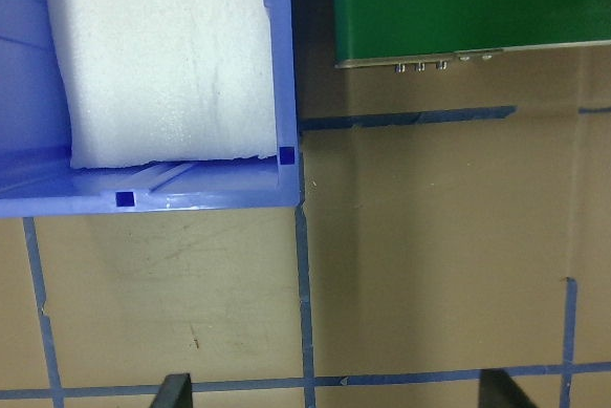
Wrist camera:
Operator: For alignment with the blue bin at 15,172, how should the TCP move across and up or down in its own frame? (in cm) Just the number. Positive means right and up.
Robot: [-20.0, 6.4]
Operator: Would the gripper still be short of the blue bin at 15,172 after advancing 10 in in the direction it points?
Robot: No
